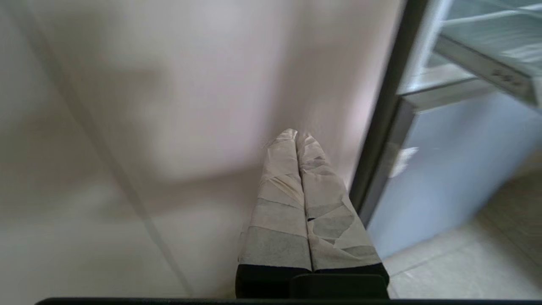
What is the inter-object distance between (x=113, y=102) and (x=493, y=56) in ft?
2.001

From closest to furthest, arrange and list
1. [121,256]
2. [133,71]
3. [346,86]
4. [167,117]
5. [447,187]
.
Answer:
[133,71] < [167,117] < [346,86] < [121,256] < [447,187]

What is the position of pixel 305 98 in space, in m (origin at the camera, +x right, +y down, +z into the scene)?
(0.067, -0.105, 0.527)

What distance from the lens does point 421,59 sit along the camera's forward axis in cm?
55.0

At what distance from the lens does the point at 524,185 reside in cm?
140.9

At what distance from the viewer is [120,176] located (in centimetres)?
49.6

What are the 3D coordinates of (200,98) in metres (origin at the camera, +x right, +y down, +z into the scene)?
(-0.111, -0.089, 0.447)

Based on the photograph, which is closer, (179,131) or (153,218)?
(179,131)

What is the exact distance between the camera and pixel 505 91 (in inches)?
18.45

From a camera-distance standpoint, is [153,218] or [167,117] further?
[153,218]

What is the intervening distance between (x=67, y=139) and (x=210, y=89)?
0.734ft

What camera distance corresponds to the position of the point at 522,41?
2.152ft

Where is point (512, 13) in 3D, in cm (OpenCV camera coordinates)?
(54.7, -31.5, 63.4)

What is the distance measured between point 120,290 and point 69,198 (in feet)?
1.344

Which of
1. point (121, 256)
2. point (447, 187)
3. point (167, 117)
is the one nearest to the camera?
point (167, 117)

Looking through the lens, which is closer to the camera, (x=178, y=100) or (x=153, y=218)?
(x=178, y=100)

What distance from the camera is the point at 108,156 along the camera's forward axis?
1.510 ft

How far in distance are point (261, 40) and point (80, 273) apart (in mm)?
659

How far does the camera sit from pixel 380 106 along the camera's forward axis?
65.1cm

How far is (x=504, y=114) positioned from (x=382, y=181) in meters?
0.333

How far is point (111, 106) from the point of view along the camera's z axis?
1.329ft

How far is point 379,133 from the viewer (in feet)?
2.218

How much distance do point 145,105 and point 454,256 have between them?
1328mm
